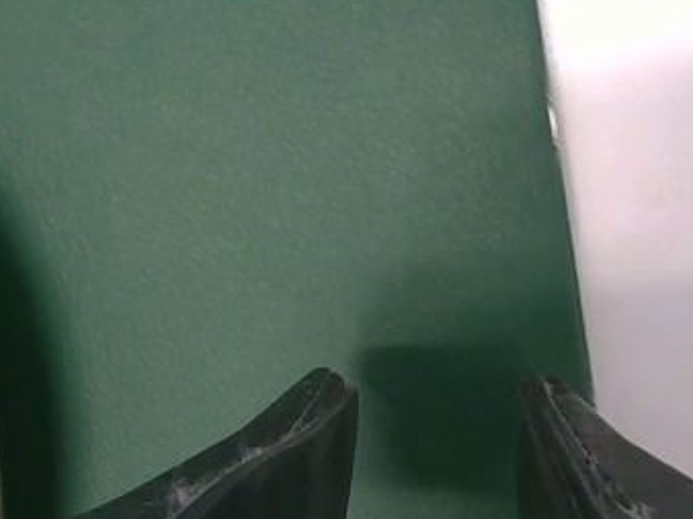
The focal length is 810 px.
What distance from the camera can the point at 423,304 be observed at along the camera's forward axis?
163 mm

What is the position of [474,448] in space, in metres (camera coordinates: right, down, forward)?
(0.027, 0.039, 0.164)

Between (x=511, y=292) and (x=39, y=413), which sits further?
(x=39, y=413)

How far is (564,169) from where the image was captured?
6.07 inches

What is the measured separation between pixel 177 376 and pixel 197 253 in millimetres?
27

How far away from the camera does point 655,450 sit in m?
0.16

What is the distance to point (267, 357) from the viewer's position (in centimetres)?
17.1

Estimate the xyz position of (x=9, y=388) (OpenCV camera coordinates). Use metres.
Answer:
(-0.074, 0.029, 0.186)

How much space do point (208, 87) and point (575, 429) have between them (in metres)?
0.10

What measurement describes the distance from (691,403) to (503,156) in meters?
0.06

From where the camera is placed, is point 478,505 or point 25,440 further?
point 25,440

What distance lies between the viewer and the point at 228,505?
3.31 inches

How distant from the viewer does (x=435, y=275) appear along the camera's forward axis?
162 millimetres

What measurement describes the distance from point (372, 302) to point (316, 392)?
3.9 centimetres

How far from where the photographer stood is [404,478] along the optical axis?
0.552 feet

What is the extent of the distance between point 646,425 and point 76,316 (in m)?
0.12

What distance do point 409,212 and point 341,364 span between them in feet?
0.11

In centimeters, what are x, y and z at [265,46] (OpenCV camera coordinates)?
(-1.6, -4.2, 16.4)

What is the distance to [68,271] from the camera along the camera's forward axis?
17.8 cm

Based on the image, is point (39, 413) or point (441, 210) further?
point (39, 413)

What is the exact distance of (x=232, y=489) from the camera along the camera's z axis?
0.292 feet
